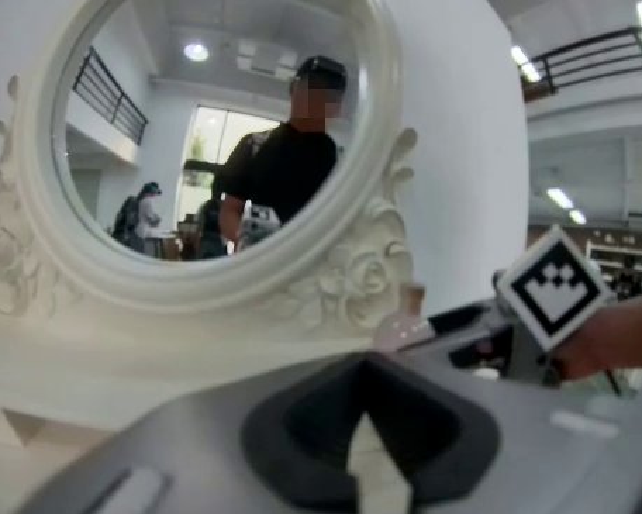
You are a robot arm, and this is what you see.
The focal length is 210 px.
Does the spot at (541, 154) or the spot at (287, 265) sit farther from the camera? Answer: The spot at (541, 154)
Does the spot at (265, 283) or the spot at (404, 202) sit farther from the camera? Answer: The spot at (404, 202)
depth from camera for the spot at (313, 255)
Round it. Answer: 25 centimeters
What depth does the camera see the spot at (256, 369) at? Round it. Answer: 23 centimeters
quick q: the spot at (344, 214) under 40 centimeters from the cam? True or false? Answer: True
